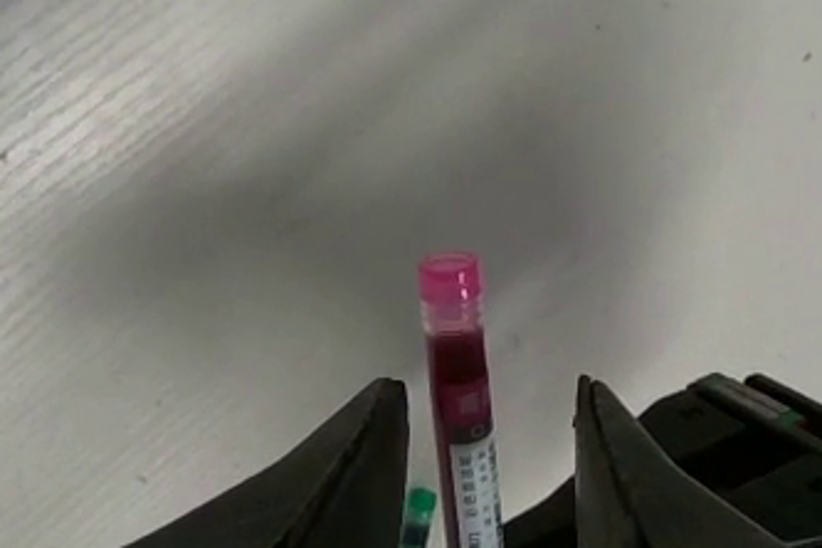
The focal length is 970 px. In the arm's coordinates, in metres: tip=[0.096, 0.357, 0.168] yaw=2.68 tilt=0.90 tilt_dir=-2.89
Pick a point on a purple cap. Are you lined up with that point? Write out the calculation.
Purple cap: at (448, 277)
Where the gripper would land if lowered straight down: (476, 395)
Gap right in the picture ≈ -0.002 m
Gap up in the picture ≈ 0.019 m
Picture right, in the arm's axes = (cos(yaw), sin(yaw)) = (cos(2.68), sin(2.68)) = (-0.895, 0.445)
Picture up, in the arm's axes = (-sin(yaw), cos(yaw)) = (-0.445, -0.895)
Move = gap right * picture right + gap up * picture up = -0.002 * (-0.895, 0.445) + 0.019 * (-0.445, -0.895) = (-0.007, -0.018) m
New position = tip + move = (0.096, 0.357) + (-0.007, -0.018) = (0.089, 0.339) m
Distance to move = sqrt((-0.007)^2 + (-0.018)^2) = 0.019 m
Lined up (within 0.02 m)? 0.019 < 0.02, so yes
